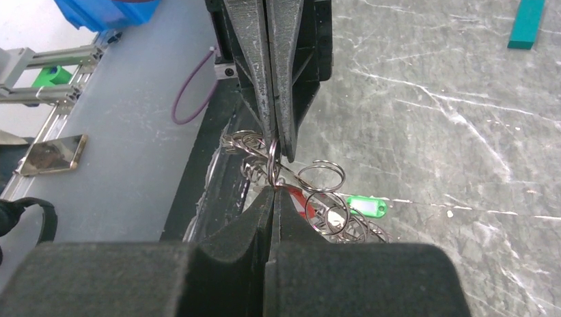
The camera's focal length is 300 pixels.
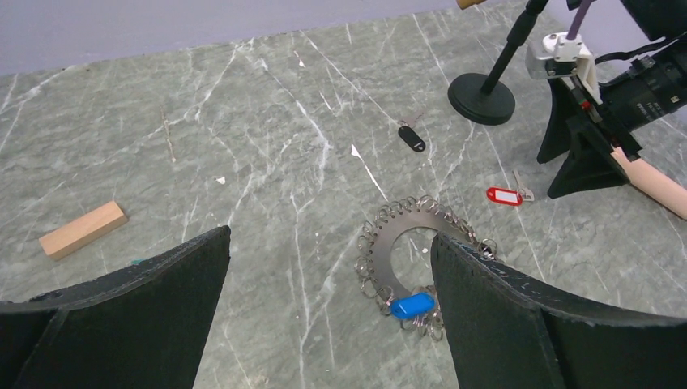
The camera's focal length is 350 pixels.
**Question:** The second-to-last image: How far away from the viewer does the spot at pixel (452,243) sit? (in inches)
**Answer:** About 12.1 inches.

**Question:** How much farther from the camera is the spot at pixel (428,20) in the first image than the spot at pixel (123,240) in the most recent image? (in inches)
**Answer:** 2.5 inches.

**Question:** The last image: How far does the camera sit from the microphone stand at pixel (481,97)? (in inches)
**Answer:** About 21.8 inches.

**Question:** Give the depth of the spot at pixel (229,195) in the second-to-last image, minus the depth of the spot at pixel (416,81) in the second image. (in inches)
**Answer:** -6.1 inches.

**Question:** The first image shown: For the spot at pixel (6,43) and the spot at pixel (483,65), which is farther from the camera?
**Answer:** The spot at pixel (6,43).

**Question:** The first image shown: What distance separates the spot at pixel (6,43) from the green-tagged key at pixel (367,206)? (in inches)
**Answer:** About 42.8 inches.

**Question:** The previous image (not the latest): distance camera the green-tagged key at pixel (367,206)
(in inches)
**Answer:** About 13.8 inches.

